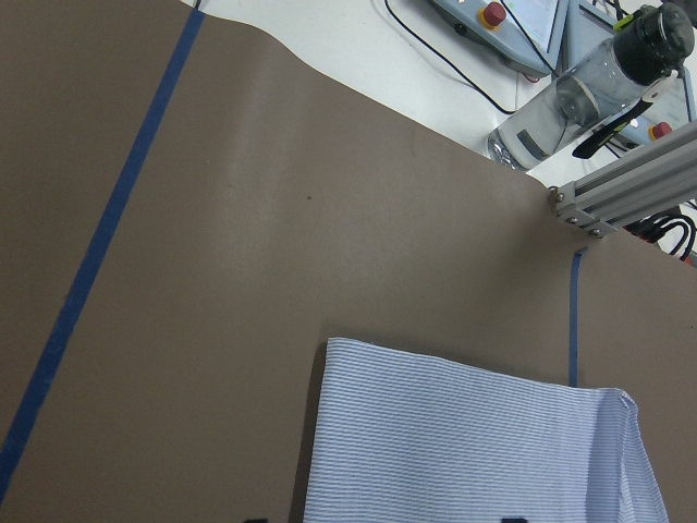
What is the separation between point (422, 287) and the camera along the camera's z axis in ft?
1.34

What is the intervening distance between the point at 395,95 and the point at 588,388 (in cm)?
38.1

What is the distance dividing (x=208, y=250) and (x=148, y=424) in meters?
0.11

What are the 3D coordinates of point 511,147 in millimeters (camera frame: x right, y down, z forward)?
(201, -145, 629)

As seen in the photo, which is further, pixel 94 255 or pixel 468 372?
pixel 468 372

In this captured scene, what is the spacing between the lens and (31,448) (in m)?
0.26

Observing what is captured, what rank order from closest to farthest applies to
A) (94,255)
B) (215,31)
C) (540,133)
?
(94,255)
(215,31)
(540,133)

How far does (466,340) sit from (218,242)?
0.21m

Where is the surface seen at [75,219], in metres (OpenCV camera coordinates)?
(-0.164, -0.027, 0.304)

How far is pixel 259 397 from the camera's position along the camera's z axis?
1.059 feet

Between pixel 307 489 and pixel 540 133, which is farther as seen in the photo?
pixel 540 133

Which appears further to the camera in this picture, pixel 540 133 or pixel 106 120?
pixel 540 133

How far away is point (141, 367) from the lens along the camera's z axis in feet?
0.97

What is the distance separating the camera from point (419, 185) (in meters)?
0.44

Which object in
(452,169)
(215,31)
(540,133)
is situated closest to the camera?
(215,31)

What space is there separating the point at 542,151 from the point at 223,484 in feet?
1.66

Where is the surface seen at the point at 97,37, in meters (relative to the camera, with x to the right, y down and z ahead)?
(-0.171, -0.154, 0.343)

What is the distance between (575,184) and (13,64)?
46.5cm

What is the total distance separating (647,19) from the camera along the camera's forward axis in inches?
18.55

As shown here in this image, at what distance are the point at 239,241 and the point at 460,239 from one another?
196 mm

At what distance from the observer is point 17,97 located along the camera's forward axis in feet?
1.01

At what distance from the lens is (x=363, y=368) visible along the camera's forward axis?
35.8 cm

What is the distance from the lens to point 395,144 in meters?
0.44
